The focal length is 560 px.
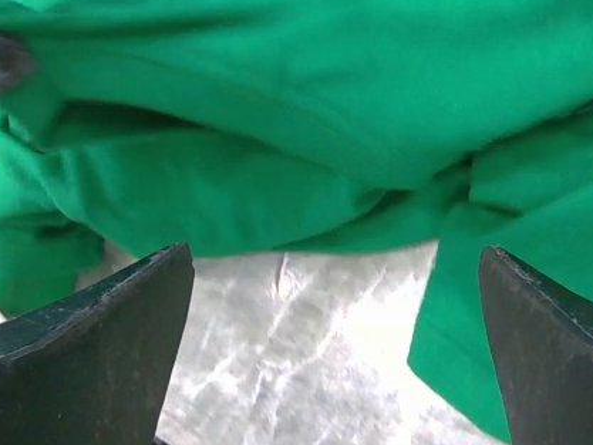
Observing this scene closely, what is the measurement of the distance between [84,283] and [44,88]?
0.609 feet

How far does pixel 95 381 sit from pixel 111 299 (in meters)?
0.015

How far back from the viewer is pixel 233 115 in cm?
21.6

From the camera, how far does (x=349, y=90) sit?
0.200 m

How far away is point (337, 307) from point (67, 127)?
0.473ft

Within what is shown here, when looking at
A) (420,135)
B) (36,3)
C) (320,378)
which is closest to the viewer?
(420,135)

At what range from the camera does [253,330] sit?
0.302m

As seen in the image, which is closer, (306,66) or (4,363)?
(4,363)

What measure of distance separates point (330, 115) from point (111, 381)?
127 mm

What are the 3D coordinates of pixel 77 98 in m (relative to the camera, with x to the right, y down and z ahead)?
(-0.086, -0.049, 0.227)

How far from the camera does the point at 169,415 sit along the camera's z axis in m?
0.332

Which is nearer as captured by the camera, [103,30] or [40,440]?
[40,440]

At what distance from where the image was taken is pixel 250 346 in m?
0.302

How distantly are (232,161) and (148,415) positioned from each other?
14.8cm

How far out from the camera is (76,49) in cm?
21.2

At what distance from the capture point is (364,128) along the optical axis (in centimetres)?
20.3

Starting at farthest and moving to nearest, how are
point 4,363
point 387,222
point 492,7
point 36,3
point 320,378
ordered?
point 320,378
point 387,222
point 36,3
point 492,7
point 4,363

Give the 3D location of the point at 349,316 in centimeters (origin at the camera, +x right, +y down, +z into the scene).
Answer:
(2.6, 4.5, 27.0)

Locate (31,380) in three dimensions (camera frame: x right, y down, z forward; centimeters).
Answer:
(-3.6, 2.2, 8.2)

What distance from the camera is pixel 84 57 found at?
0.214 meters

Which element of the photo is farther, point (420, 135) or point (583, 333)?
point (420, 135)

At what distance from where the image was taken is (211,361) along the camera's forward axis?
0.317 meters

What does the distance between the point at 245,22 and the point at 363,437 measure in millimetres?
190
